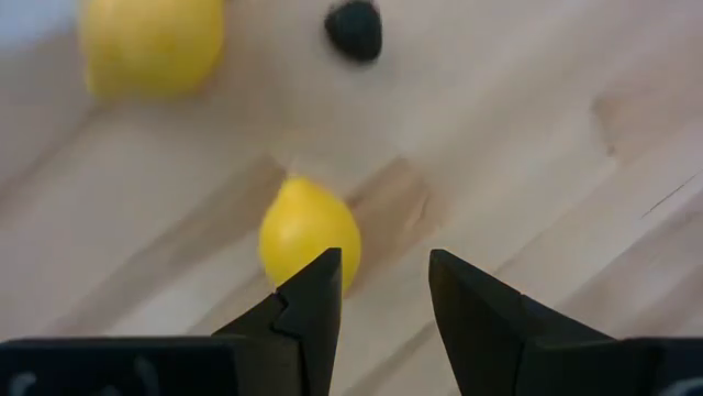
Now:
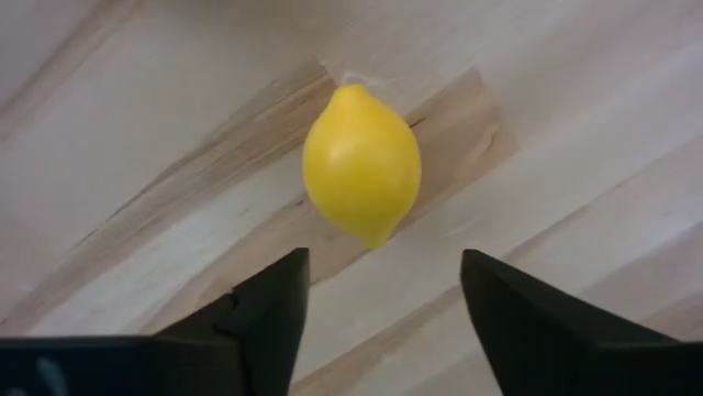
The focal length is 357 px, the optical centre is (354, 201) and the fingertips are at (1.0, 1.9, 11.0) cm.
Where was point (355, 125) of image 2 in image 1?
[297, 212]
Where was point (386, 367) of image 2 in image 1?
out of view
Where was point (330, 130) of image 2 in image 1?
[277, 215]
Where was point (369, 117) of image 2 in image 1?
[309, 204]
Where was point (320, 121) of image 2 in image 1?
[271, 211]
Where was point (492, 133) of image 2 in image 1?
[422, 204]
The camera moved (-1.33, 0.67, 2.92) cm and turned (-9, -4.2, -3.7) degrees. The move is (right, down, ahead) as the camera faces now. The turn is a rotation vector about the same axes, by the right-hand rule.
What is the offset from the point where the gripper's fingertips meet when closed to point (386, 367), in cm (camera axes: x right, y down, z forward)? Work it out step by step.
In image 1: out of view, so can't triangulate
Depth ≈ 25.4 cm
Right of the camera = (x - centre x) * depth / focal length = (386 - 354) * 25.4 / 357 = 2.3 cm
Down from the camera = (y - centre y) * depth / focal length = (367 - 201) * 25.4 / 357 = 11.8 cm
From the fingertips = (right, down, depth) - fingertips = (2.3, 11.8, 25.4) - (1.0, 1.9, 11.0) = (1.3, 9.9, 14.4) cm
Is that point where the fingertips would close? no
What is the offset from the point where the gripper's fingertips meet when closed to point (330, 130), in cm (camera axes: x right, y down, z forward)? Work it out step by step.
In image 1: (277, 215)
Lens distortion: small
With the camera's turn undone = (277, 215) rotated by (9, 4.2, 3.7) degrees = (305, 155)
Shift in x = 305 - 330 = -25 px
Pixels from centre = 305 - 354 = -49 px
Depth = (focal length * move right - pixels from centre * move ahead) / shift = (357 * (-1.33) - (-49) * 2.92) / (-25) = (-474.81 - (-143.08)) / (-25) = -331.73 / (-25) = 13.3 cm
Right of the camera = (x - centre x) * depth / focal length = (330 - 354) * 13.3 / 357 = -0.9 cm
Down from the camera = (y - centre y) * depth / focal length = (130 - 201) * 13.3 / 357 = -2.6 cm
From the fingertips = (right, down, depth) - fingertips = (-0.9, -2.6, 13.3) - (1.0, 1.9, 11.0) = (-1.9, -4.5, 2.3) cm
Is that point where the fingertips would close? no
